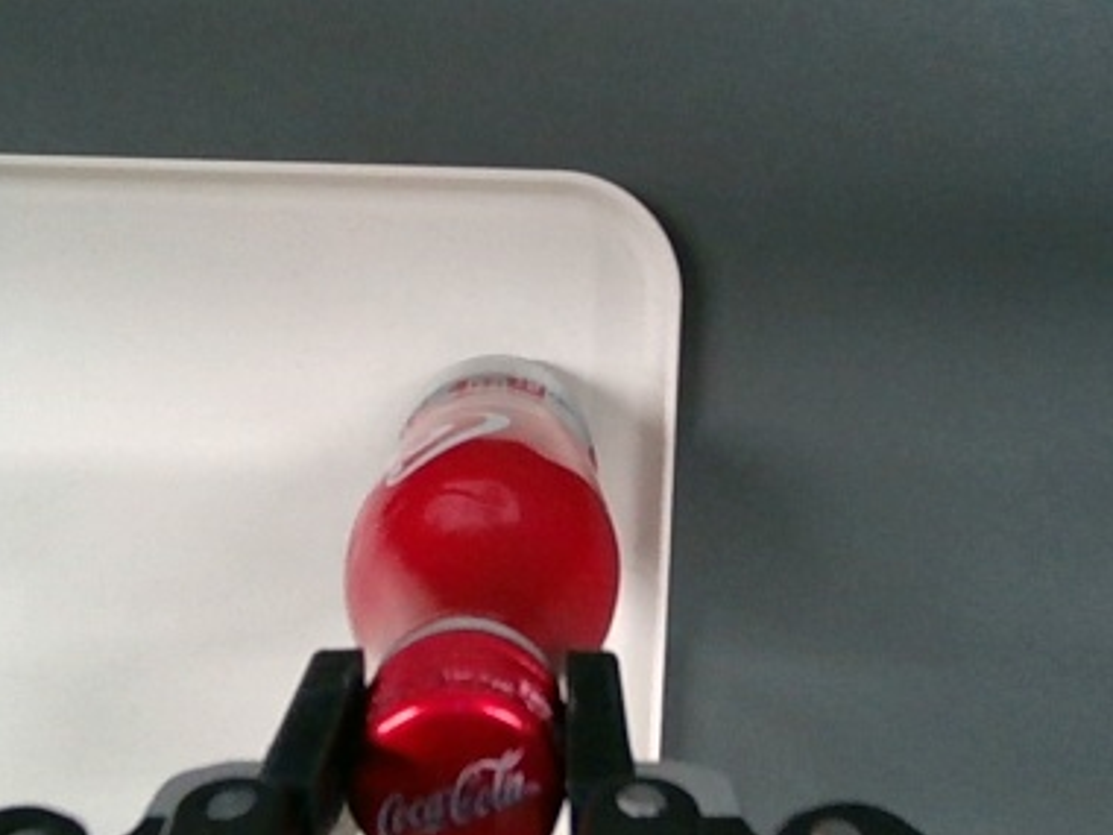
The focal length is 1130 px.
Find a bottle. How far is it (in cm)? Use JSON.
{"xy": [484, 543], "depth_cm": 18.6}
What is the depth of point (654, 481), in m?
0.32
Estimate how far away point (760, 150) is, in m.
0.32
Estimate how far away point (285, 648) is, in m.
0.33
